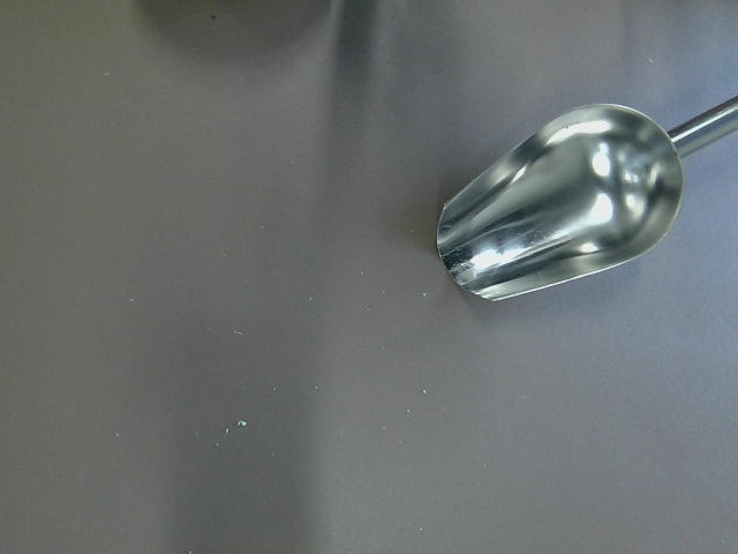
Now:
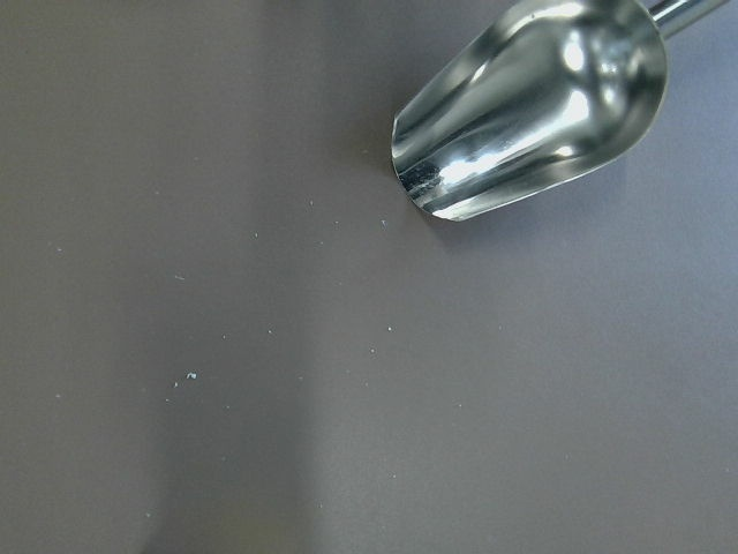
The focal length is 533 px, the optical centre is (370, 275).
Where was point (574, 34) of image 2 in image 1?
[603, 145]
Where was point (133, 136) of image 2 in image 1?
[207, 204]
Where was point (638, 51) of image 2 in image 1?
[657, 164]
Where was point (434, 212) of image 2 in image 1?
[471, 290]
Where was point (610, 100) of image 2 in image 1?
[631, 205]
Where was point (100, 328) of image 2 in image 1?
[162, 374]
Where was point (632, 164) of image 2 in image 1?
[646, 258]
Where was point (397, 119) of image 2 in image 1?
[444, 208]
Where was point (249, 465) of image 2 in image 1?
[288, 511]
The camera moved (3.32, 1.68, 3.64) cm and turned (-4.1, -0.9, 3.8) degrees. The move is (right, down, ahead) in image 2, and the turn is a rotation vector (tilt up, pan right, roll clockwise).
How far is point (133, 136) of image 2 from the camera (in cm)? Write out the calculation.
Same point in image 1: (207, 204)
Lens distortion: small
Without the rotation = (207, 204) rotated by (4.1, 0.9, -3.8) degrees = (209, 176)
Disparity in x = 209 - 133 = 76 px
Pixels from centre = 209 - 370 = -161 px
Depth = (focal length × move right - pixels from centre × move ahead) / disparity = (533 × 3.32 - (-161) × 3.64) / 76 = (1769.56 - (-586.04)) / 76 = 2355.6 / 76 = 31.0 cm
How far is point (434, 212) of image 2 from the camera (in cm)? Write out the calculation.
Same point in image 1: (471, 290)
Lens distortion: small
Without the rotation = (471, 290) rotated by (4.1, 0.9, -3.8) degrees = (479, 245)
Disparity in x = 479 - 434 = 45 px
Pixels from centre = 479 - 370 = 109 px
Depth = (focal length × move right - pixels from centre × move ahead) / disparity = (533 × 3.32 - 109 × 3.64) / 45 = (1769.56 - 396.76) / 45 = 1372.8 / 45 = 30.5 cm
